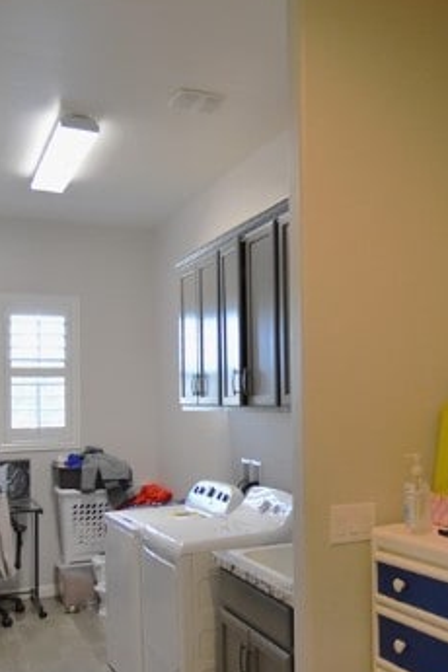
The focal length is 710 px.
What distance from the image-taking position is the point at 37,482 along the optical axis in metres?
5.62

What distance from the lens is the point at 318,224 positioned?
2.19 metres

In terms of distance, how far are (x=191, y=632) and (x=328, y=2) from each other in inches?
94.4

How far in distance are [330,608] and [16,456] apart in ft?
12.9

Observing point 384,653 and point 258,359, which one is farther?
point 258,359

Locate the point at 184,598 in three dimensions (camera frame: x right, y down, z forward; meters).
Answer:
(-0.16, 1.09, 2.92)

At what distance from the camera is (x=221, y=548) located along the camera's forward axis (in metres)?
2.97

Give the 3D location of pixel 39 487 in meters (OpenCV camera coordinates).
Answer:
(-1.37, 1.18, 5.63)

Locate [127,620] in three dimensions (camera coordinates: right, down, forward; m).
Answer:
(-0.47, 1.44, 3.62)

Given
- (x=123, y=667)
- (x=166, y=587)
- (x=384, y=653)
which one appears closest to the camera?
(x=384, y=653)

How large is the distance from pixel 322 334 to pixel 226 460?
98.8 inches

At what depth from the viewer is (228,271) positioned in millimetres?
3519

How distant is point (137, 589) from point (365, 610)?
1.61m

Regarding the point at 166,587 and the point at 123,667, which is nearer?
the point at 166,587

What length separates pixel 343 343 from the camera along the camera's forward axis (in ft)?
7.18

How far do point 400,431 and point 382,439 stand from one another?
0.07 metres

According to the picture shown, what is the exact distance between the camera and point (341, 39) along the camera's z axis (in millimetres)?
2282

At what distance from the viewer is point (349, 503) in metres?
2.16

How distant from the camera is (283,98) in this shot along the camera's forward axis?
11.1 ft

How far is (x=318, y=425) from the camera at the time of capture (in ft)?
7.04

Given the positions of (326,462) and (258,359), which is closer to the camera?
(326,462)

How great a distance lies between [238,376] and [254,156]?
144cm

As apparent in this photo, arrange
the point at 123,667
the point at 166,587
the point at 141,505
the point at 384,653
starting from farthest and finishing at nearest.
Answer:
1. the point at 141,505
2. the point at 123,667
3. the point at 166,587
4. the point at 384,653
